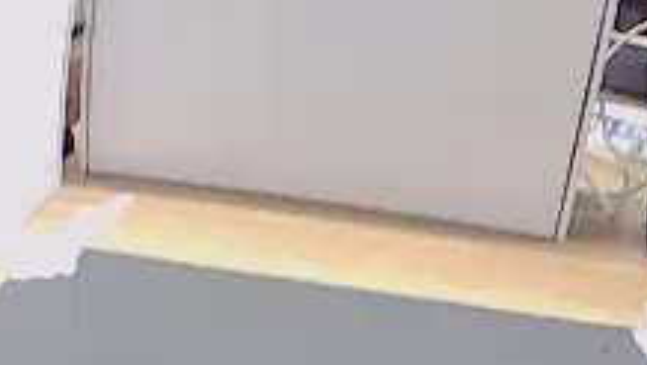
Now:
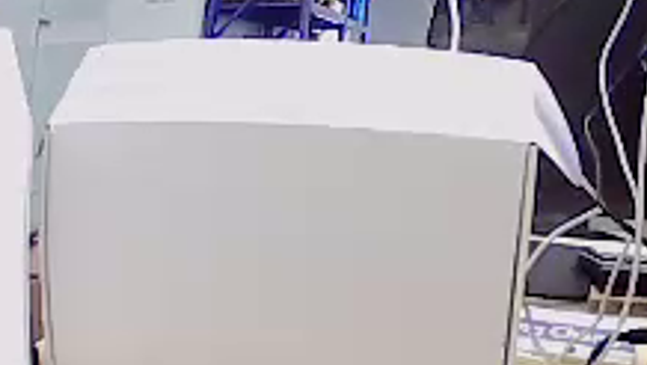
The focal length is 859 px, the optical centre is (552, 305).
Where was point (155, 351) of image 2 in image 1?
[201, 129]
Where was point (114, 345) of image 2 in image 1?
[157, 125]
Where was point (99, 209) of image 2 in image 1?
out of view
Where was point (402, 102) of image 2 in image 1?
out of view
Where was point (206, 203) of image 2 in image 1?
out of view
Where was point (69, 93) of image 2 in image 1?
out of view
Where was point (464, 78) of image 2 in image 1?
out of view
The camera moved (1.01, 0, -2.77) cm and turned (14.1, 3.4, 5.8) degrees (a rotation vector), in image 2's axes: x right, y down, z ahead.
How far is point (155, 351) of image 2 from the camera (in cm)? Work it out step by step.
In image 1: (201, 129)
Lens distortion: too large to triangulate
Depth ≈ 50.3 cm
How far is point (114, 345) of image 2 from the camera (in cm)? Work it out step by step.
In image 1: (157, 125)
Lens distortion: too large to triangulate
Depth ≈ 49.8 cm
